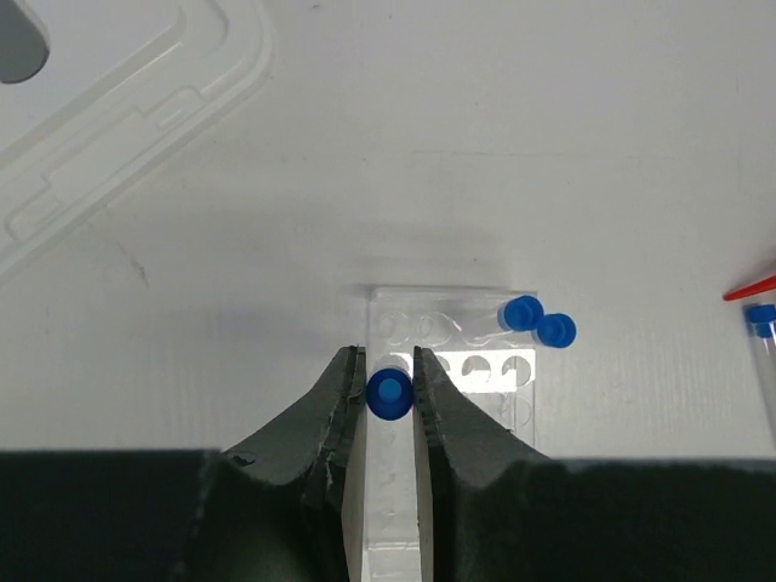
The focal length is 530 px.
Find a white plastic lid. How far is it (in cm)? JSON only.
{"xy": [6, 157], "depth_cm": 24.6}
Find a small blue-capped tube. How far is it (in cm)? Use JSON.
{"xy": [517, 315], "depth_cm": 19.4}
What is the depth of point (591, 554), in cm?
3.0
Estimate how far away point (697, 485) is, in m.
0.032
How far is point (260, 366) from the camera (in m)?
0.264
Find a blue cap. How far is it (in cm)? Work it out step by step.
Location: (388, 388)
Opposite edges: (390, 367), (390, 420)
Apparent size = 420 - 367 = 53 px
Physical size ~ 1.3 cm
Distance = focal length * physical size / apparent size = 530 * 1.3 / 53 = 13.0 cm
